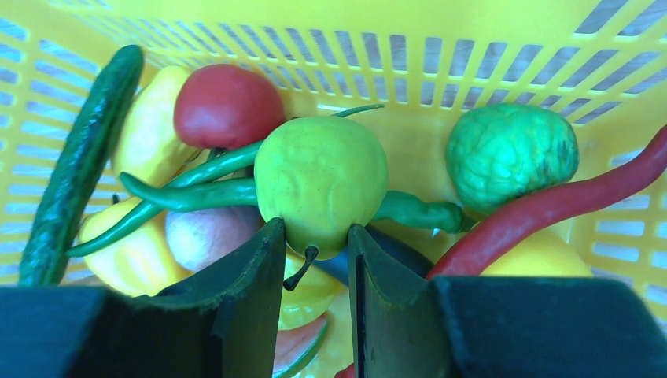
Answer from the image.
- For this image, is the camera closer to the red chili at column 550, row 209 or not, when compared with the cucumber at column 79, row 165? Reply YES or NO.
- YES.
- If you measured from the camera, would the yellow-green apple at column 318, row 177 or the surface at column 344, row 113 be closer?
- That would be the yellow-green apple at column 318, row 177.
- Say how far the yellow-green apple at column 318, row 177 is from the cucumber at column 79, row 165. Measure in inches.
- Just about 8.3 inches.
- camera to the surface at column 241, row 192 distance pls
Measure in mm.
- Estimated at 230 millimetres.
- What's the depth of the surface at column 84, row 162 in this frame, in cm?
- That's 25.3 centimetres.
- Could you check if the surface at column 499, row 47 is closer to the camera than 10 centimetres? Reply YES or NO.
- NO.
